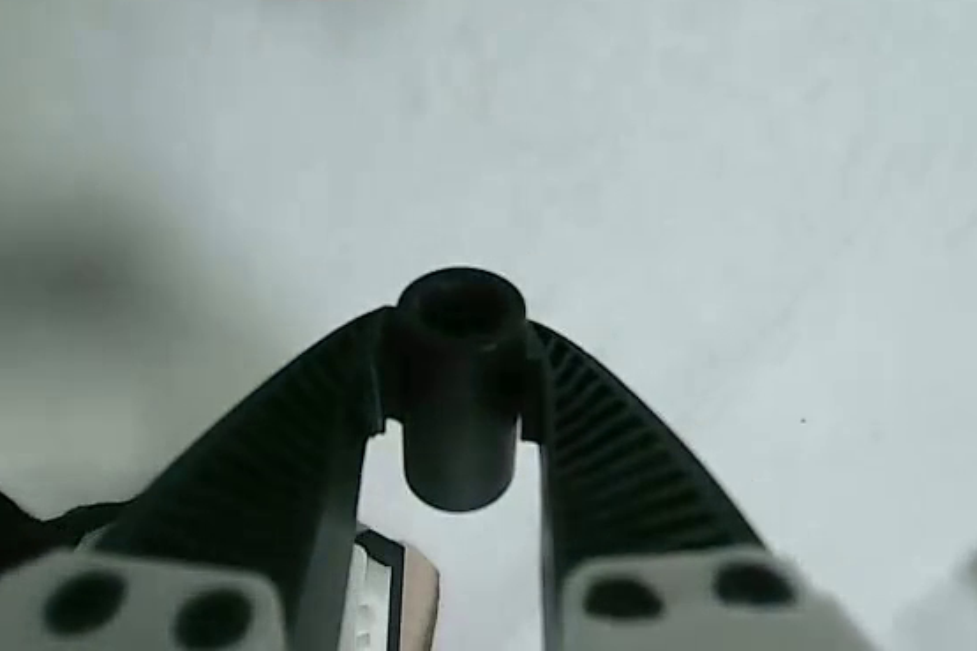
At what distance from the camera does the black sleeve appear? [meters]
around 0.123 m
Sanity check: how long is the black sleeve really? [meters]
around 0.043 m
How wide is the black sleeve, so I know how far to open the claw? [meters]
around 0.020 m
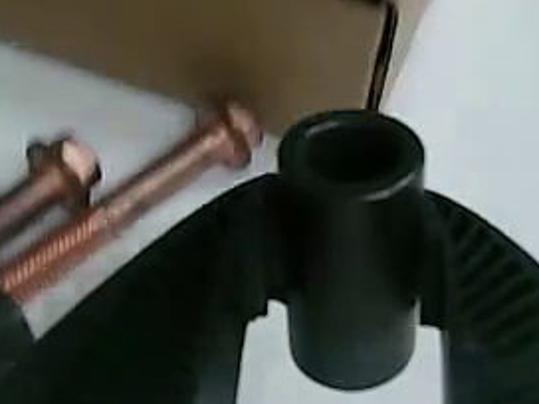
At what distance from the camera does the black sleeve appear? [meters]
around 0.113 m
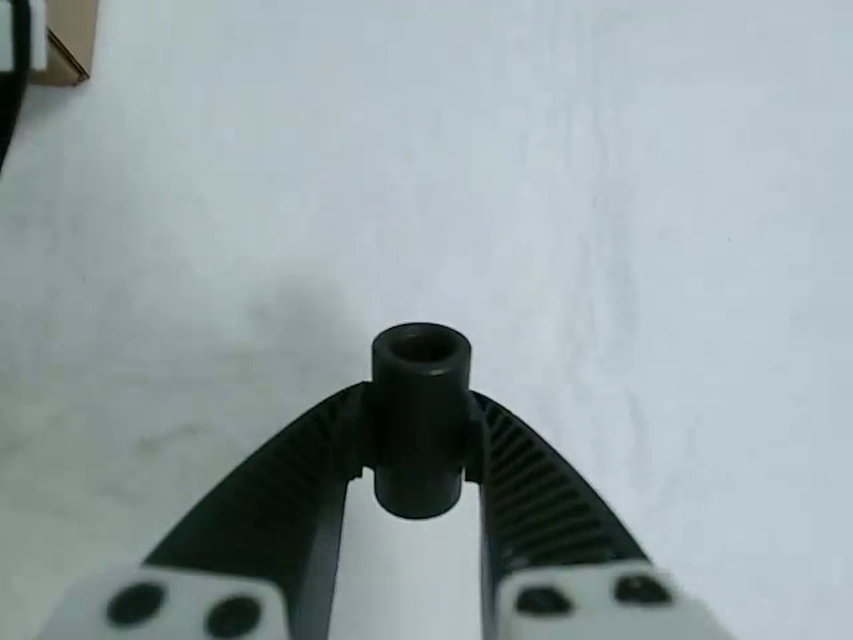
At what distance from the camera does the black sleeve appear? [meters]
around 0.118 m
